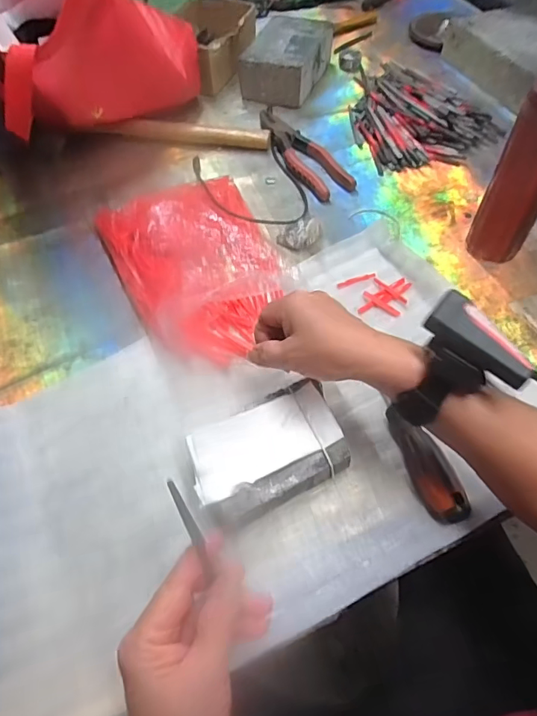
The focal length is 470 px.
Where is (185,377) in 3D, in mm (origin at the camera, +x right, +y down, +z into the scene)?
(-82, 19, 463)

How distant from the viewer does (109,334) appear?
50.2 cm

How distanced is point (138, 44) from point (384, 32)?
1.624 ft

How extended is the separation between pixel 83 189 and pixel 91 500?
0.429m

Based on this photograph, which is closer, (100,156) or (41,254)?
(41,254)

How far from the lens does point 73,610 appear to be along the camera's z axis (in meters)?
0.360

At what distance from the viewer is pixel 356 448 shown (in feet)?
1.367

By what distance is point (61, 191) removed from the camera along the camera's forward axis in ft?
2.082

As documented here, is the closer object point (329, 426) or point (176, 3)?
point (329, 426)

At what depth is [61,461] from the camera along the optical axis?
43.0 cm

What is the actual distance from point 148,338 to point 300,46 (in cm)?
52.2

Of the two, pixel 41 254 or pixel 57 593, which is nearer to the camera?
pixel 57 593

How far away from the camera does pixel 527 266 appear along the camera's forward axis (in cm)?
53.0

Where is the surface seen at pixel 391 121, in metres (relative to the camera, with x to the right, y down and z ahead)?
(0.172, -0.330, 0.660)

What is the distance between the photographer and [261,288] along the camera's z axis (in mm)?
475

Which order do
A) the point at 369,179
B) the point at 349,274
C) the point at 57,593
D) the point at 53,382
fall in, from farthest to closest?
the point at 369,179 > the point at 349,274 > the point at 53,382 > the point at 57,593

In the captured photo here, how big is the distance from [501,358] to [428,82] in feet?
1.956

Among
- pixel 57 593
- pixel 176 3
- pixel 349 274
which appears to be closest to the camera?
pixel 57 593

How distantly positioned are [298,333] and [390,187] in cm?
35.5

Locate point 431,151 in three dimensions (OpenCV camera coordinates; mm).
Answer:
(222, -282, 644)

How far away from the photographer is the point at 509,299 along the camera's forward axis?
0.506 meters

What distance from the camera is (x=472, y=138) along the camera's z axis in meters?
0.645

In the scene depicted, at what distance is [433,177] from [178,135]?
356 millimetres
